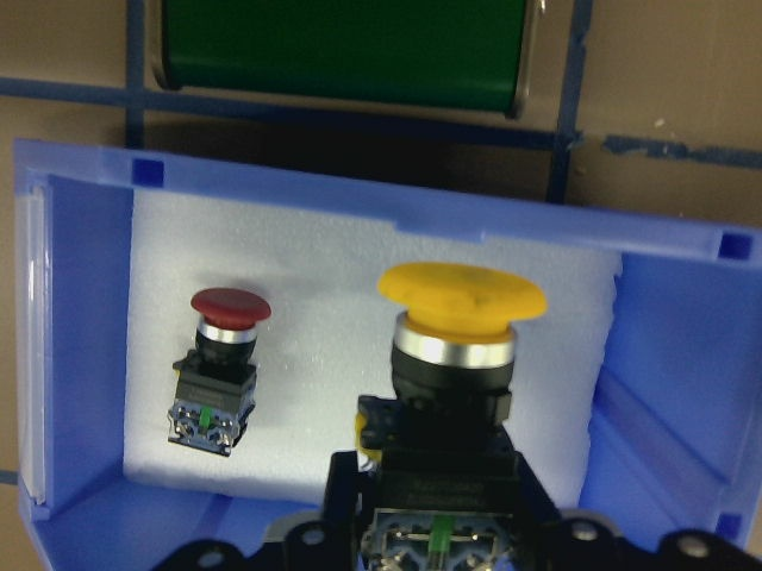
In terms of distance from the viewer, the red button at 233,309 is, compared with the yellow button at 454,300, farther.
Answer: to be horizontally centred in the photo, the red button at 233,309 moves right.
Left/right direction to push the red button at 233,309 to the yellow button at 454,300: right.
